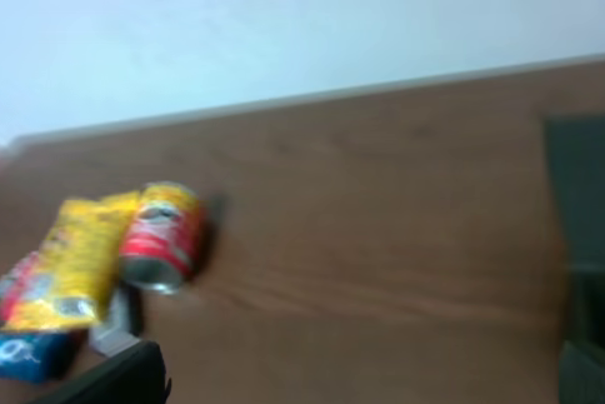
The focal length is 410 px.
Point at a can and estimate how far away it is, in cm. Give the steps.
Pixel: (163, 235)
Edges: (148, 289), (175, 183)
Apparent span = √((175 − 148)² + (289 − 183)²) = 109 px
Real span ≈ 12.2 cm
Distance from the camera = focal length × real span ÷ apparent span = 410 × 12.2 ÷ 109 = 45.9 cm
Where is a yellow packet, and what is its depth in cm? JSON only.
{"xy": [63, 304], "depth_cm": 40.7}
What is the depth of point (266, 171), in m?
0.527
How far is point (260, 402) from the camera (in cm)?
33.5
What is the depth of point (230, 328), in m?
0.390
